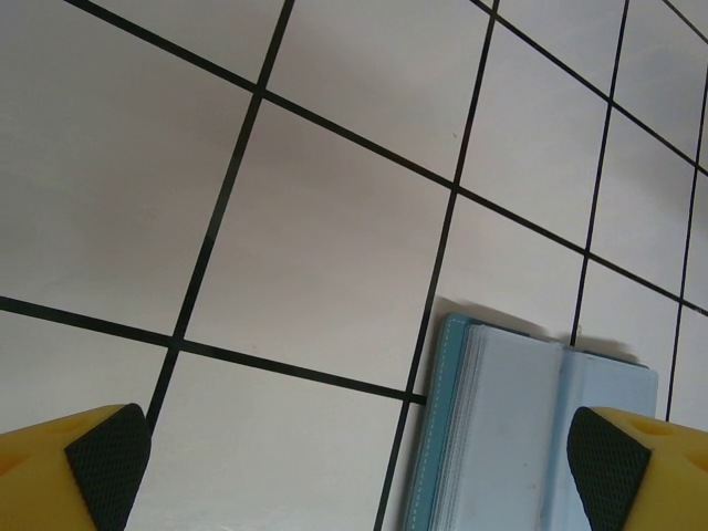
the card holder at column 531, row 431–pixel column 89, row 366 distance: 19 cm
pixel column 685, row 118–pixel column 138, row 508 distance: 39 cm
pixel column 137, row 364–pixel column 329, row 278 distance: 8 cm
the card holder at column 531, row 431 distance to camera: 20 cm
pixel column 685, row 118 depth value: 31 cm
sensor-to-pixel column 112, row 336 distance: 14 cm
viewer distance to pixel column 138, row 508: 14 cm
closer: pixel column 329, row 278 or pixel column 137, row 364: pixel column 137, row 364
